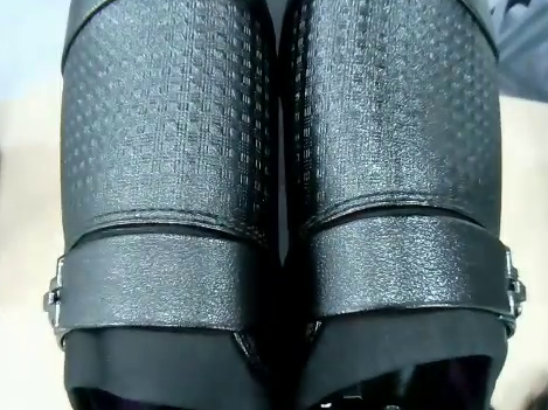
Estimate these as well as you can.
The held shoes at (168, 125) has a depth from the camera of ten centimetres.
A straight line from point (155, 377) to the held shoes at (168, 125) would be six centimetres long.
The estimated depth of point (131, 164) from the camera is ten centimetres.
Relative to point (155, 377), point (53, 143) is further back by twenty-six centimetres.
